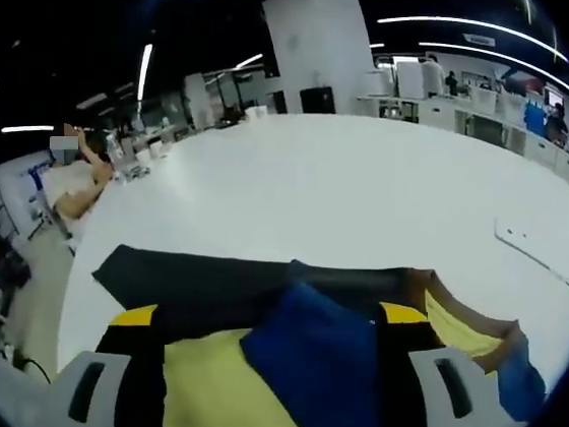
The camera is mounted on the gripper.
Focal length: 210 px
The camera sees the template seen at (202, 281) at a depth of 0.224m.
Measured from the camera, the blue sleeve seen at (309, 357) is 0.135m away.
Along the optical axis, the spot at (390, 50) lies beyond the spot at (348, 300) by 3.790m.
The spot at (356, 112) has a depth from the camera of 2.475m.
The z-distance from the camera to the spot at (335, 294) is 0.180m.
